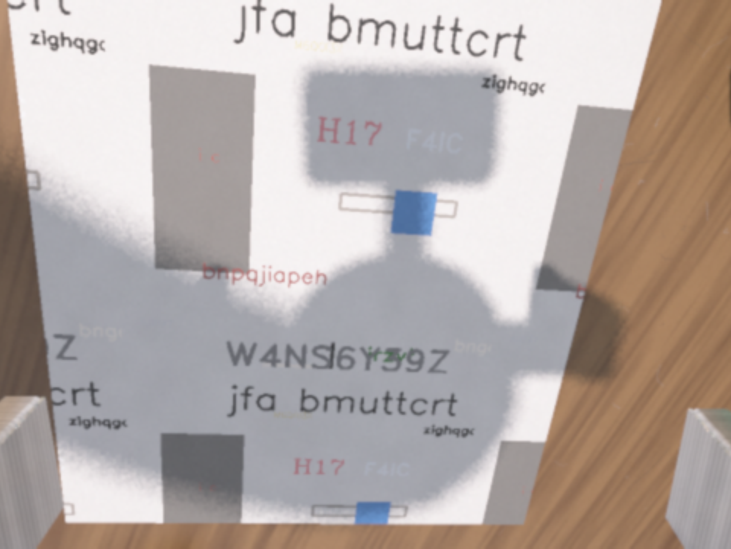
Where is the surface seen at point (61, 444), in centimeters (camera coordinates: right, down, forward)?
(-12.6, 7.0, 26.7)

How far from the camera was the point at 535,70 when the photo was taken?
0.730 ft

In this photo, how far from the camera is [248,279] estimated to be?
0.245 metres

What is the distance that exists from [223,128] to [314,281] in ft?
0.215

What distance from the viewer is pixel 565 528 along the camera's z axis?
1.031ft

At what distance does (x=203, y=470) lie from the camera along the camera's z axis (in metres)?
0.279

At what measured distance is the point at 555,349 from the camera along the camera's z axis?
10.65 inches

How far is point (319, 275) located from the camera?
0.247 m

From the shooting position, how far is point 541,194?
0.241 meters

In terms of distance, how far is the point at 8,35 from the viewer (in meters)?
0.203

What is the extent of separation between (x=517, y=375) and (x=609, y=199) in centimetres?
8.3

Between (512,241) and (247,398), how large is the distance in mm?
125

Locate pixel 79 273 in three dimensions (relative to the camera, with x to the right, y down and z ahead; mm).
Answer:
(-105, 0, 238)

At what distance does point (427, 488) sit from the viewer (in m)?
0.295

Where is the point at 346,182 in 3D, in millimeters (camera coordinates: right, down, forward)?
(-7, -33, 233)
